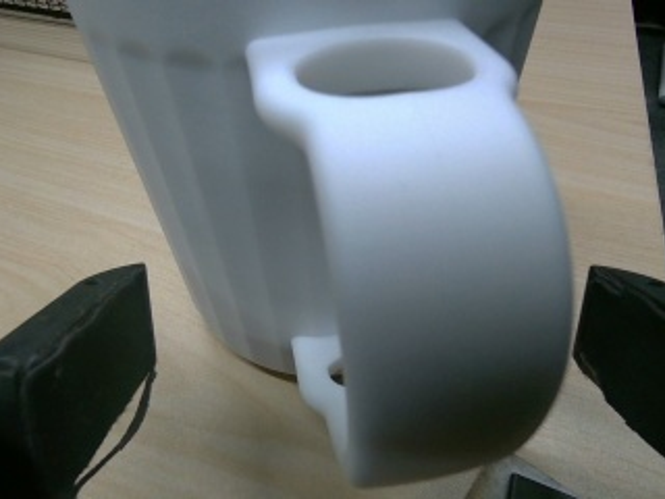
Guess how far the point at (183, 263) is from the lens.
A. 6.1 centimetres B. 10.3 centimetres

B

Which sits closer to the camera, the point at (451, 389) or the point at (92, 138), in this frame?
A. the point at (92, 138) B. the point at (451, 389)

B

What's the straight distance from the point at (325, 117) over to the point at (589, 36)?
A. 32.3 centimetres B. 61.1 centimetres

A

